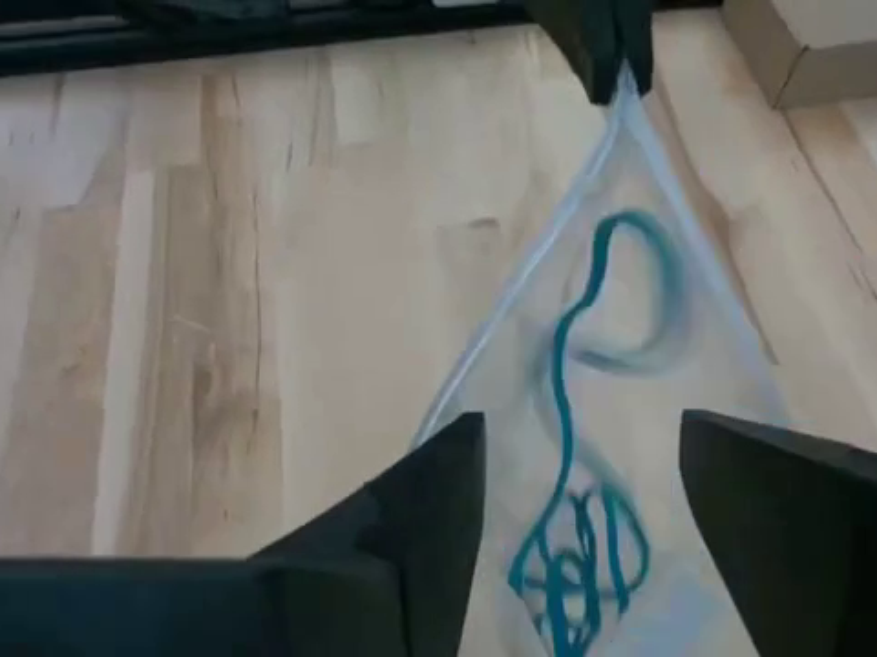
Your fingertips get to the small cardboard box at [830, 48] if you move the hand 186 millimeters to the right, 94 millimeters up and 326 millimeters forward.
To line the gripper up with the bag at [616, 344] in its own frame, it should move 39 millimeters to the right and 68 millimeters down.
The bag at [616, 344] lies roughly 226 millimeters from the fingertips.
